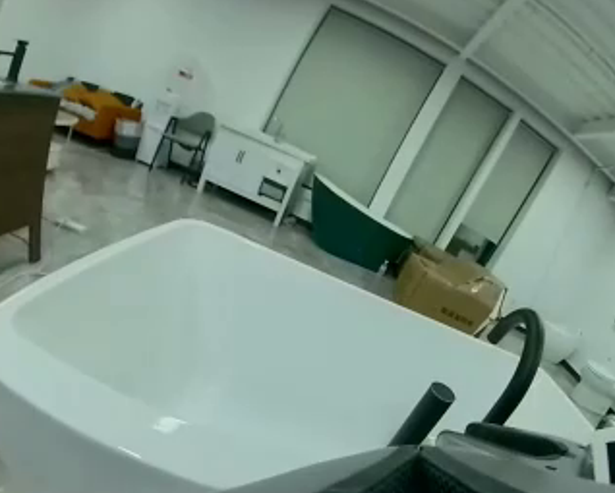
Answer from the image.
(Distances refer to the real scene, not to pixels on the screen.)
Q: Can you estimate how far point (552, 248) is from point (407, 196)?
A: 2.26 meters.
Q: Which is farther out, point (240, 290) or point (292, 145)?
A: Point (292, 145).
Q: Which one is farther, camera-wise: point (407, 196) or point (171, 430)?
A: Point (407, 196).
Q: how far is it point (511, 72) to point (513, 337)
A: 3.55 meters.
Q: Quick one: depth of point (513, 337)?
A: 3.22 meters.
